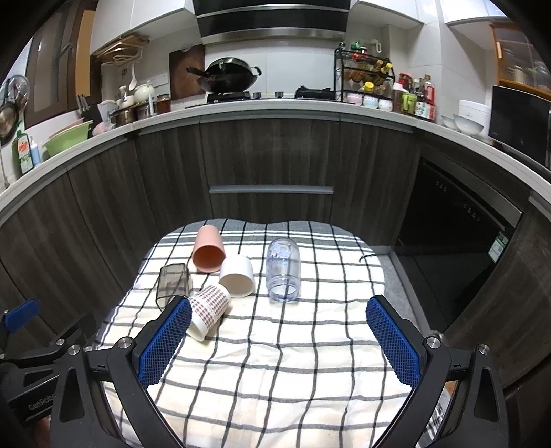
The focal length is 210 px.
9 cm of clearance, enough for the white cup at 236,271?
yes

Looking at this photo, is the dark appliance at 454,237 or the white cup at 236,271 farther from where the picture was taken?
the dark appliance

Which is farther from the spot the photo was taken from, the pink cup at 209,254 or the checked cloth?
the pink cup

